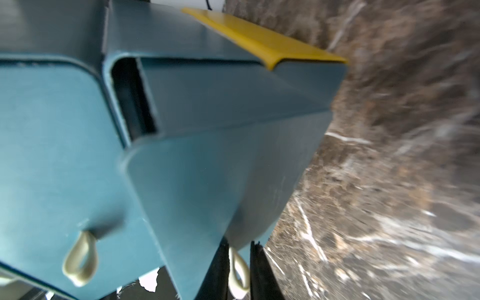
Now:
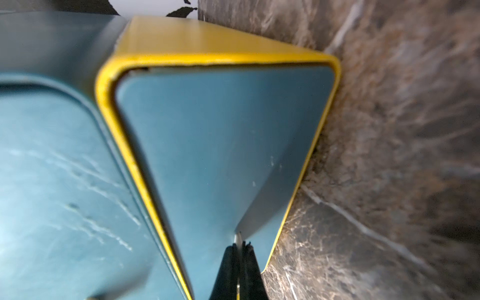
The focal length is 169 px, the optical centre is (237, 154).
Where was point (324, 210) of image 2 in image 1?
[323, 138]
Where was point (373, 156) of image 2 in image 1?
[348, 99]
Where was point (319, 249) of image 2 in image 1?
[320, 165]
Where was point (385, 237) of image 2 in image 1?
[353, 138]
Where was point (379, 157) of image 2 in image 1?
[350, 99]
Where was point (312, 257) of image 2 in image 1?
[315, 173]
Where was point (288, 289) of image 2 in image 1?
[296, 210]
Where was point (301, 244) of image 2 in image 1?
[308, 169]
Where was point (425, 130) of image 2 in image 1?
[367, 83]
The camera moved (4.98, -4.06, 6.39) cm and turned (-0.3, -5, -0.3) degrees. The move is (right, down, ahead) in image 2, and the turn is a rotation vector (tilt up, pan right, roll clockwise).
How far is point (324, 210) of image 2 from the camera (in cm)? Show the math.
In image 1: (323, 138)
Lens distortion: small
Without the rotation = (323, 138) rotated by (0.3, 5, 0.3) degrees = (343, 137)
Shift in y = 137 - 210 = -73 px
Pixels from centre = 137 - 154 = -17 px
Depth = (focal length * move down - pixels from centre * move ahead) / shift = (169 * (-4.06) - (-17) * 6.39) / (-73) = (-686.14 - (-108.63)) / (-73) = -577.51 / (-73) = 7.9 cm
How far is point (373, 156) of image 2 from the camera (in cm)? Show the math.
In image 1: (348, 99)
Lens distortion: small
Without the rotation = (348, 99) rotated by (0.3, 5, 0.3) degrees = (371, 95)
Shift in y = 95 - 156 = -61 px
Pixels from centre = 95 - 154 = -59 px
Depth = (focal length * move down - pixels from centre * move ahead) / shift = (169 * (-4.06) - (-59) * 6.39) / (-61) = (-686.14 - (-377.01)) / (-61) = -309.13 / (-61) = 5.1 cm
